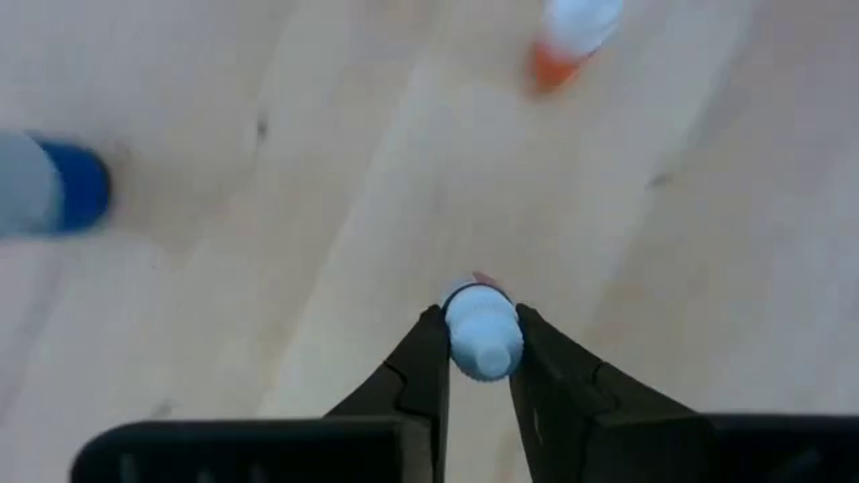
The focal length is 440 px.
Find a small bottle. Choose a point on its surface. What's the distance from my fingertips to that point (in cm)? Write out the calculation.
Where the fingertips would meet: at (473, 322), depth ≈ 11.0 cm
Small bottle: at (479, 329), depth ≈ 8.6 cm
Ahead = object depth - fingertip depth = 8.6 - 11.0 = -2.4 cm
Right of the fingertips ≈ -0.1 cm
Down from the fingertips ≈ -0.3 cm
Distance = √(ahead² + right² + down²) = √((-2.4)² + (-0.1)² + (-0.3)²) = 2.4 cm
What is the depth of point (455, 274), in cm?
15.4
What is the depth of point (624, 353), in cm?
15.4
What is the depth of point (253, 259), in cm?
15.6
